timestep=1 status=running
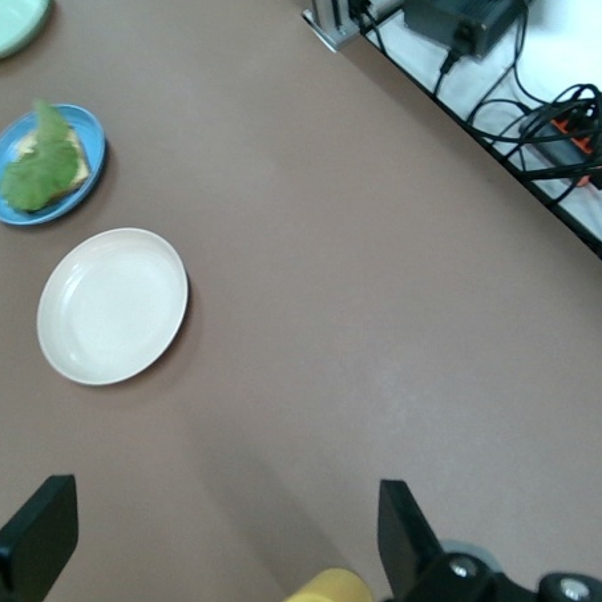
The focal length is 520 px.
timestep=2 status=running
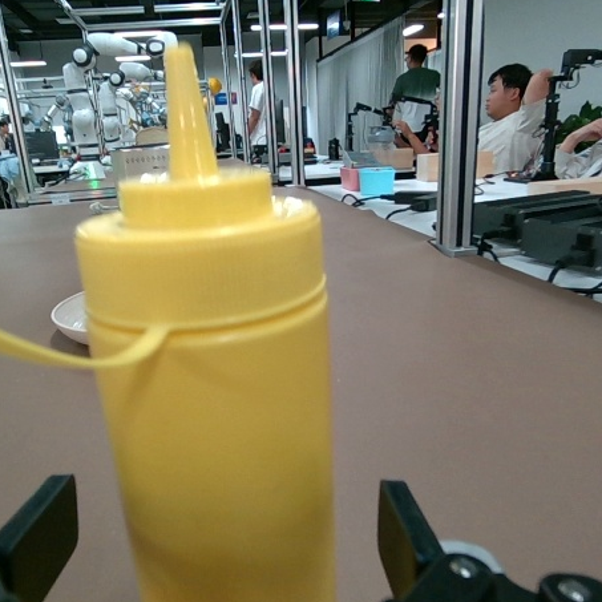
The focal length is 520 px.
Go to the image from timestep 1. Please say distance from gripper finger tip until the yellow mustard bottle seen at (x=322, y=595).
roughly 9.4 inches
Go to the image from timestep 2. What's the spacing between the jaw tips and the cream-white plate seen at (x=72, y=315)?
roughly 17.1 inches
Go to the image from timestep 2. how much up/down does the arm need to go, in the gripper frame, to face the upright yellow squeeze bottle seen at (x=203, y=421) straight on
1.5 inches up
